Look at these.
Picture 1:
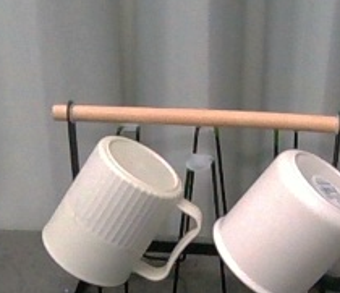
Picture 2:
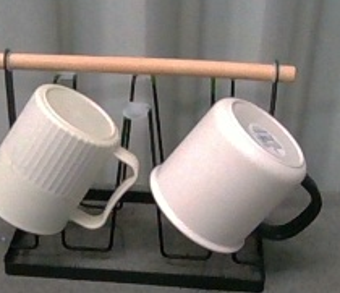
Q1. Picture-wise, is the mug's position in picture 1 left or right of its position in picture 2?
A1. right

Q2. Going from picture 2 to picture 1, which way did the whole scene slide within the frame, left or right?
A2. right

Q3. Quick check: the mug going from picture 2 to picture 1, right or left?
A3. right

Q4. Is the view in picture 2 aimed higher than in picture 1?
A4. no

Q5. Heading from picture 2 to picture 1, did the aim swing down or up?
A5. up

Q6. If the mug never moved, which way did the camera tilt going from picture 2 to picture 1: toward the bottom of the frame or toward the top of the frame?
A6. toward the top of the frame

